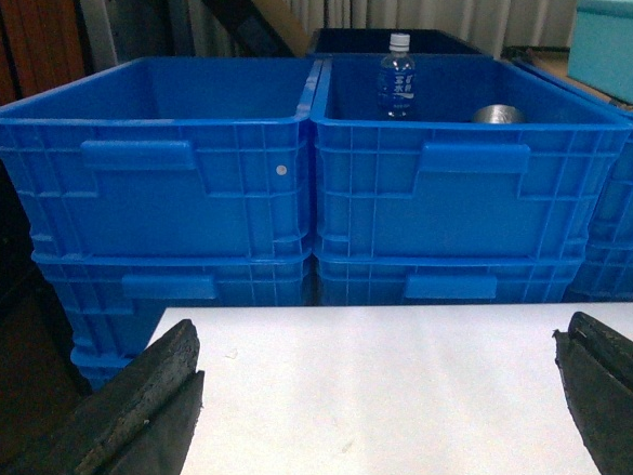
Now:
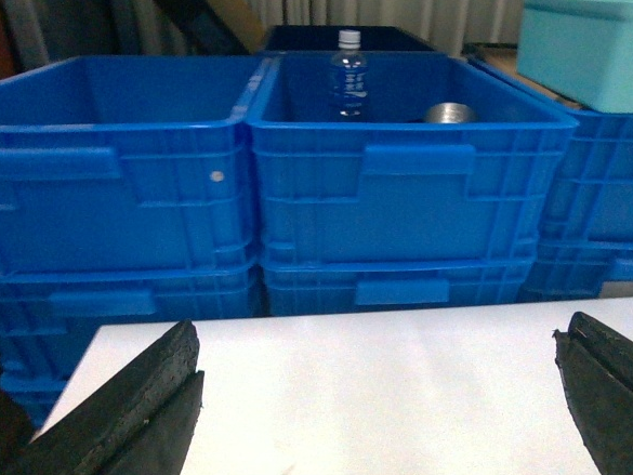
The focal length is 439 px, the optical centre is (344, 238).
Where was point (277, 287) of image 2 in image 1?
[330, 278]
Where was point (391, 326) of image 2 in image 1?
[439, 319]
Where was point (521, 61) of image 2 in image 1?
[572, 64]
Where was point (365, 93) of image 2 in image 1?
[412, 95]
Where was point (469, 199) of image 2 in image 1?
[521, 198]
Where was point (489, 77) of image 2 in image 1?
[539, 80]
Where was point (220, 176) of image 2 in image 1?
[283, 170]
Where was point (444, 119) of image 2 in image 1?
[493, 120]
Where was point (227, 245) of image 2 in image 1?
[286, 235]
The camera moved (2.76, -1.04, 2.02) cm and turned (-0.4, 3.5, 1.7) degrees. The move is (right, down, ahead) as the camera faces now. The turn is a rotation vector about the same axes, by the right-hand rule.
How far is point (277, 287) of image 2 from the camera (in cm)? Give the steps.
Match in image 1: (330, 278)
Lens distortion: small
Without the rotation = (330, 278) rotated by (0.4, -3.5, -1.7) degrees = (304, 276)
Shift in x = 304 - 277 = 27 px
Pixels from centre = 304 - 344 = -40 px
Depth = (focal length · move right - pixels from centre · move ahead) / shift = (439 · 2.76 - (-40) · 2.02) / 27 = (1211.64 - (-80.8)) / 27 = 1292.44 / 27 = 47.9 cm
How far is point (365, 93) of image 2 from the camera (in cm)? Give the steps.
Match in image 1: (412, 95)
Lens distortion: small
Without the rotation = (412, 95) rotated by (0.4, -3.5, -1.7) degrees = (381, 91)
Shift in x = 381 - 365 = 16 px
Pixels from centre = 381 - 344 = 37 px
Depth = (focal length · move right - pixels from centre · move ahead) / shift = (439 · 2.76 - 37 · 2.02) / 16 = (1211.64 - 74.74) / 16 = 1136.9 / 16 = 71.1 cm
